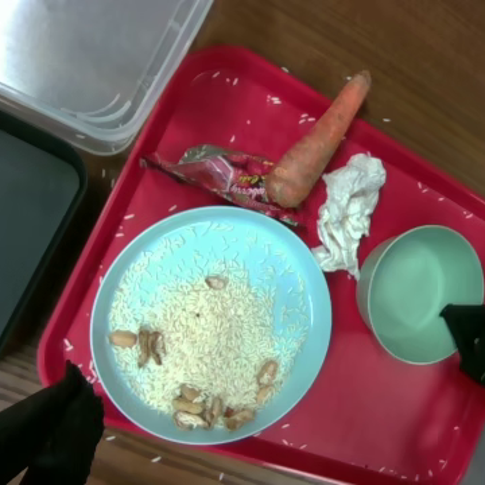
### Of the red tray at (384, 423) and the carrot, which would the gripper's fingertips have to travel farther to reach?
red tray

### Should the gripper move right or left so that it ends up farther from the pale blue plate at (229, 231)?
right

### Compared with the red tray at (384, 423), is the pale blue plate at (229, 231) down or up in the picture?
up

